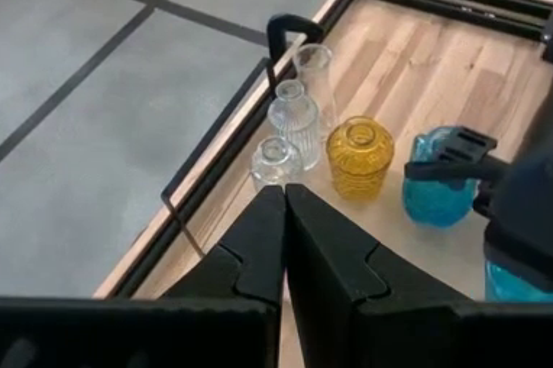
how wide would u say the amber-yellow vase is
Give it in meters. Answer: around 0.068 metres
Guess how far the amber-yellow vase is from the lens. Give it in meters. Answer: around 0.490 metres
